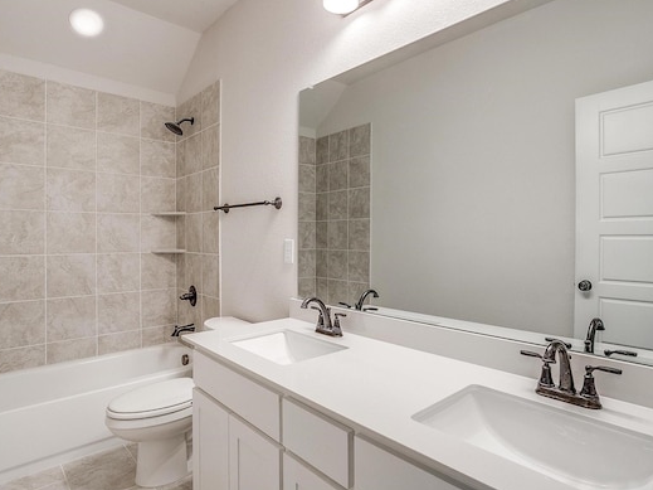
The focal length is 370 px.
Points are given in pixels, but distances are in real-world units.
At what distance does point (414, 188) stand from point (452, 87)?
361 millimetres

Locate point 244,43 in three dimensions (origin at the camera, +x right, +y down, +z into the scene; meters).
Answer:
(-0.49, -1.21, 2.24)

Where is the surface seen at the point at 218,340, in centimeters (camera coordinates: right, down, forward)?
(-41, 37, 146)

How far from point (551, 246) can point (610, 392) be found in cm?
38

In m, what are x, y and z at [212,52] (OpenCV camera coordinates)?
(-0.79, -1.33, 2.59)

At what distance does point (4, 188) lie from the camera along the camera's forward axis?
242 centimetres

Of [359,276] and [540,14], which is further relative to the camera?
[359,276]

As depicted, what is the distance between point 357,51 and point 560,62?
81 cm

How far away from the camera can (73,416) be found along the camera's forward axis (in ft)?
7.32

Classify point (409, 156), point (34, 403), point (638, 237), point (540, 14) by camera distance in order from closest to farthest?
point (638, 237) → point (540, 14) → point (409, 156) → point (34, 403)

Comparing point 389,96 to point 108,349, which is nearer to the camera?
point 389,96

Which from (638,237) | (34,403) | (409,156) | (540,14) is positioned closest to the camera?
(638,237)

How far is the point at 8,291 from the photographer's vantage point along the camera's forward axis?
2444mm

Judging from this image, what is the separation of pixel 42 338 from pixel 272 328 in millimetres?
1880

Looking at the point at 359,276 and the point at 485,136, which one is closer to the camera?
the point at 485,136

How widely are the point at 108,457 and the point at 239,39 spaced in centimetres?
259

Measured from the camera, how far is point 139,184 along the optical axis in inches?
115

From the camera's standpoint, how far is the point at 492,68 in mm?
1130

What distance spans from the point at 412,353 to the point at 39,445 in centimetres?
217

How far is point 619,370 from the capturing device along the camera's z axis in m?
0.82

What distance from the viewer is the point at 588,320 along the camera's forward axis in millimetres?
929

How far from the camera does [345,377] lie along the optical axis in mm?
1040

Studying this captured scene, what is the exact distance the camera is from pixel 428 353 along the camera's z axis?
124 cm
